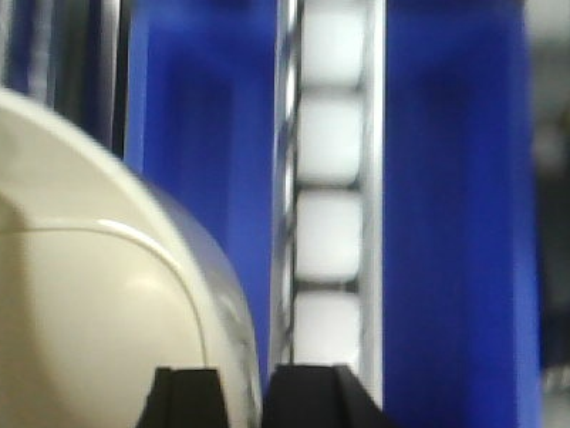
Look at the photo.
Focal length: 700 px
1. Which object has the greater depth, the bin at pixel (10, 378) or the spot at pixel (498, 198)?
The spot at pixel (498, 198).
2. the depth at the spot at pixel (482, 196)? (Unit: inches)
Roughly 28.3 inches.
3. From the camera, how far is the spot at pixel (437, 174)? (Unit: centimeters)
Roughly 72.7 centimeters.
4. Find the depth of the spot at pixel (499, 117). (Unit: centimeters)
Roughly 72.2 centimeters.
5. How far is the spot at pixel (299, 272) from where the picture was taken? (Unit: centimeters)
Roughly 25.1 centimeters.
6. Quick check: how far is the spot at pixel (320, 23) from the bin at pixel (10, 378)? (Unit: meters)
Roughly 0.169 meters.
